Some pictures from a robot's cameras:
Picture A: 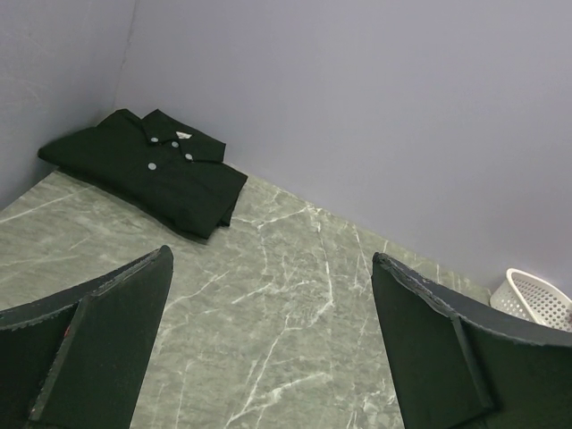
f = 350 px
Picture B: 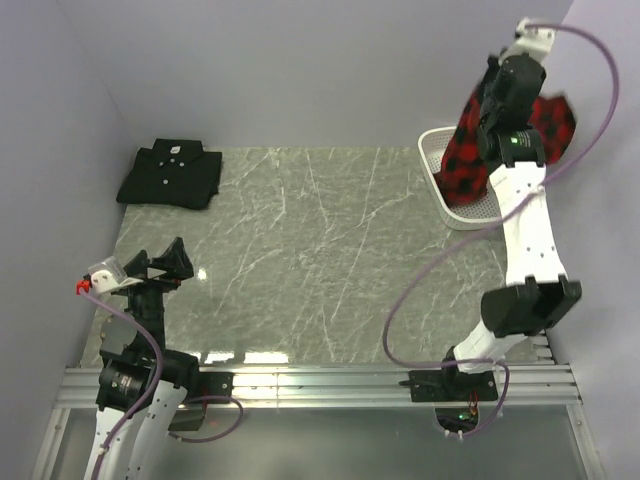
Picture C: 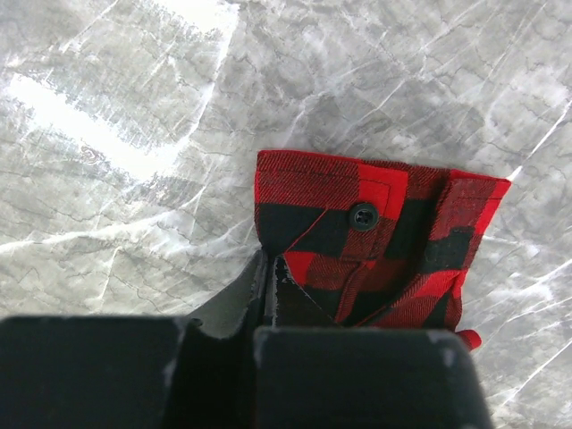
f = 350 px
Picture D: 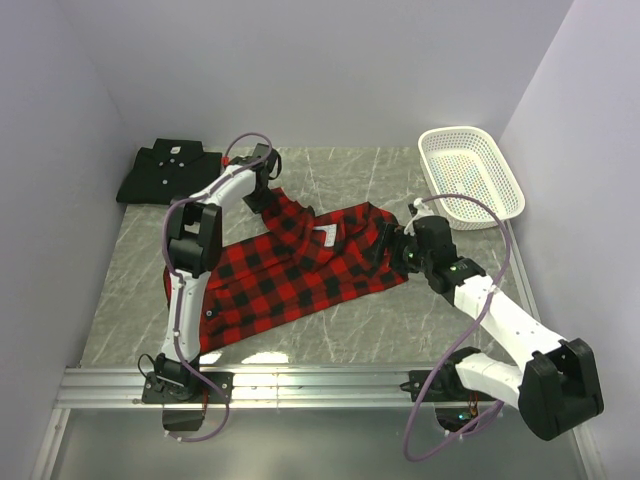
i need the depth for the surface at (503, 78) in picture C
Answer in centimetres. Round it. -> 13 centimeters
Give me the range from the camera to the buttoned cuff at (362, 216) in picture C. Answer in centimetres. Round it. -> 14 centimeters
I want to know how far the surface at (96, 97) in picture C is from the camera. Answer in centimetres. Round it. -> 12 centimeters
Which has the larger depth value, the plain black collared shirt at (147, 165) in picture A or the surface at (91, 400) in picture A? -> the plain black collared shirt at (147, 165) in picture A
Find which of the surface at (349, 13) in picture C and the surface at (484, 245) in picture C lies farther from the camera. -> the surface at (484, 245) in picture C
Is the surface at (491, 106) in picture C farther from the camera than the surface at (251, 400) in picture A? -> no
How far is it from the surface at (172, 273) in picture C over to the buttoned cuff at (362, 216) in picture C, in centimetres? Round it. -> 8 centimeters
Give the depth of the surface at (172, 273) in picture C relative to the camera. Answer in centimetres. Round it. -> 15 centimeters
